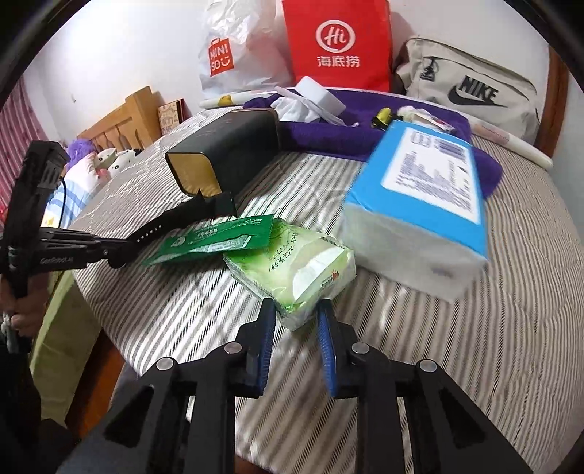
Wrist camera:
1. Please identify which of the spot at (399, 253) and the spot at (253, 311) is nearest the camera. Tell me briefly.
The spot at (399, 253) is closer.
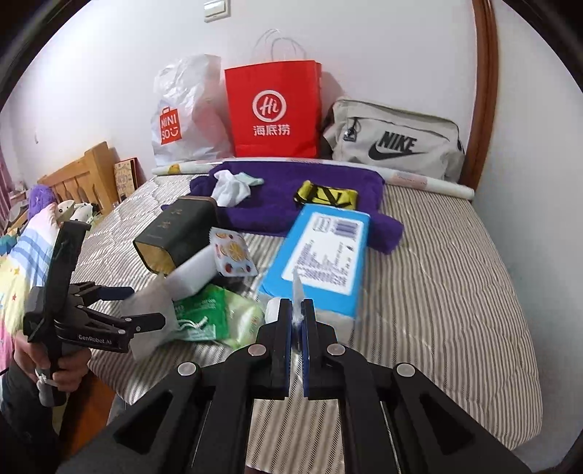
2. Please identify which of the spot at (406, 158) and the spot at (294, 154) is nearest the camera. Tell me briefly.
The spot at (406, 158) is closer.
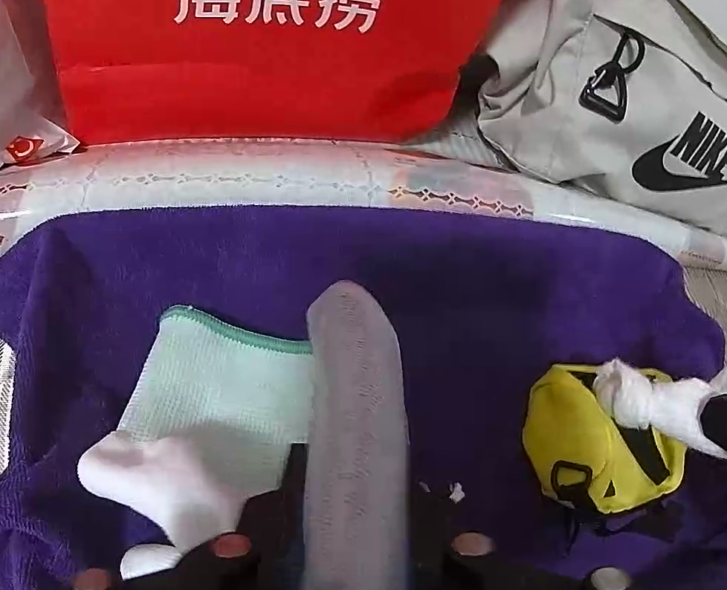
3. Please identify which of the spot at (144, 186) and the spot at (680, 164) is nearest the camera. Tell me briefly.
The spot at (144, 186) is closer.
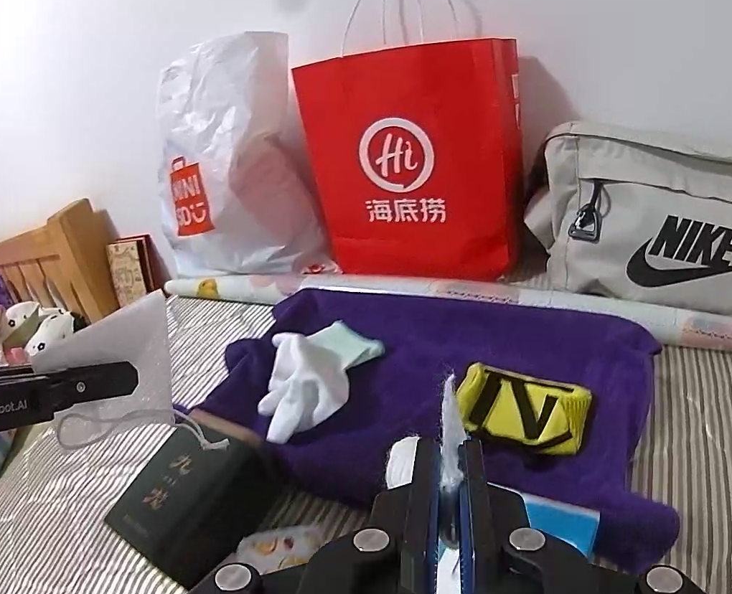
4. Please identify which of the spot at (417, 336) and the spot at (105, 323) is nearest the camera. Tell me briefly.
The spot at (105, 323) is closer.
